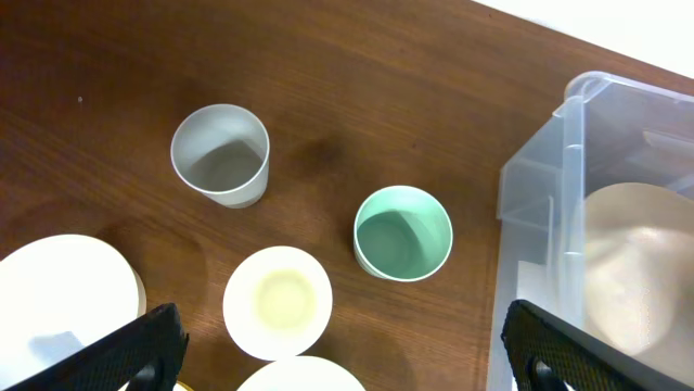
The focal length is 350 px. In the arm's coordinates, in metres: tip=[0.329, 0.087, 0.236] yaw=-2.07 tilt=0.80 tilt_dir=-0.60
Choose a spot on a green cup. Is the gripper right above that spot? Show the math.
Green cup: pixel (403, 228)
Spot straight below the gripper: (321, 319)
Offset right in the image ≈ 0.080 m
Offset up in the image ≈ 0.087 m
Image right, in the arm's axes = (cos(yaw), sin(yaw)) = (cos(-2.07), sin(-2.07)) = (-0.479, -0.878)
Image up, in the arm's axes = (-sin(yaw), cos(yaw)) = (0.878, -0.479)
Move = offset right * image right + offset up * image up = 0.080 * (-0.479, -0.878) + 0.087 * (0.878, -0.479) = (0.038, -0.112) m
New position = tip + move = (0.329, 0.087) + (0.038, -0.112) = (0.367, -0.025) m
Length of the move = sqrt(0.038^2 + (-0.112)^2) = 0.118 m
Lined up (within 0.02 m)? 0.118 >= 0.02, so no
